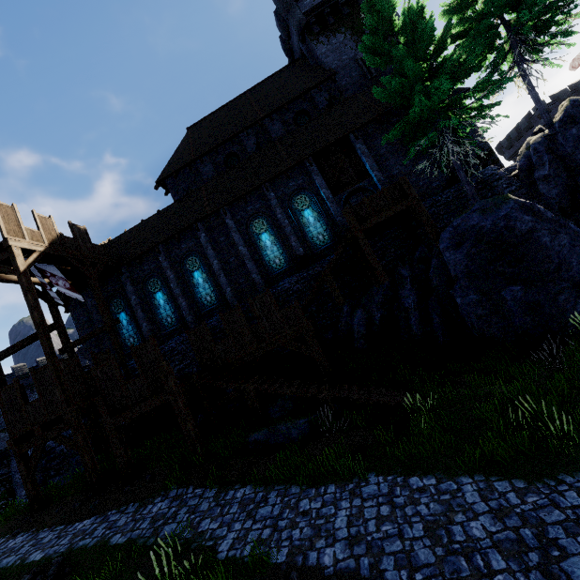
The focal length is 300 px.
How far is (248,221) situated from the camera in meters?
18.8

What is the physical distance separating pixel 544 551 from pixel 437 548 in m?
1.58

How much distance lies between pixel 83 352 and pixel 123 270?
1322 inches

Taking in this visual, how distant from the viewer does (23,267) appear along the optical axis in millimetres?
13225

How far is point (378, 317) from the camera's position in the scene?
14913 millimetres

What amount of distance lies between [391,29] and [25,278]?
20958 mm

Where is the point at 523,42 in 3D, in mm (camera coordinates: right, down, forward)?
(11540, -12288, 14844)

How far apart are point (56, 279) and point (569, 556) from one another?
2014 cm

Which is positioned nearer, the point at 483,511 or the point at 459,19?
the point at 483,511

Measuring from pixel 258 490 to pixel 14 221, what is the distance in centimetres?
1591

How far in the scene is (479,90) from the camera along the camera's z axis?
13093 millimetres

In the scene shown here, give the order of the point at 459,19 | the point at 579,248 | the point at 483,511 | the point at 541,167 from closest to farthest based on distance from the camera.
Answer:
the point at 483,511 → the point at 579,248 → the point at 541,167 → the point at 459,19

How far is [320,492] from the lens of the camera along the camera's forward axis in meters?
8.06

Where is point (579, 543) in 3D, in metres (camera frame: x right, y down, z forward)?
(4.47, 3.92, 4.75)

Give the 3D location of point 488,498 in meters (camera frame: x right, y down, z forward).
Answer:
(3.99, 4.20, 6.16)

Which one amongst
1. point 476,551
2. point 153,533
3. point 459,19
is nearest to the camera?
point 476,551

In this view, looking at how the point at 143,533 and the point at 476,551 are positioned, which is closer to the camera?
the point at 476,551

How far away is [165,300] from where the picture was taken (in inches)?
770

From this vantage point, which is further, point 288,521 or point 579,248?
point 579,248

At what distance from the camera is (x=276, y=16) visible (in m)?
24.0

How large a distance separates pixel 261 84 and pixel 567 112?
70.2 feet

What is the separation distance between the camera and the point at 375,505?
6.96 m

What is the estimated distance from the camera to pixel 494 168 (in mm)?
16044
